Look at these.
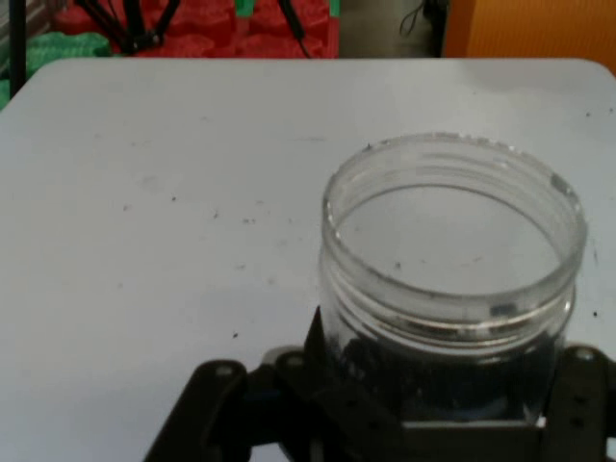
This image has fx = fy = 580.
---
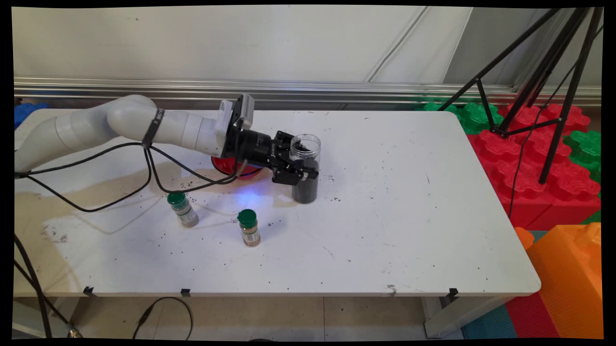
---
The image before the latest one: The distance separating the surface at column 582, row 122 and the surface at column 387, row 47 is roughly 1.550 metres.
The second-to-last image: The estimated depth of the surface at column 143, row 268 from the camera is 0.388 metres.
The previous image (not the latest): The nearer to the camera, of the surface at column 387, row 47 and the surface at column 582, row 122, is the surface at column 582, row 122.
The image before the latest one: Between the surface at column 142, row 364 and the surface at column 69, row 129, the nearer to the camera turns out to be the surface at column 142, row 364.
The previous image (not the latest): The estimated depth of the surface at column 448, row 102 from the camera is 0.558 metres.
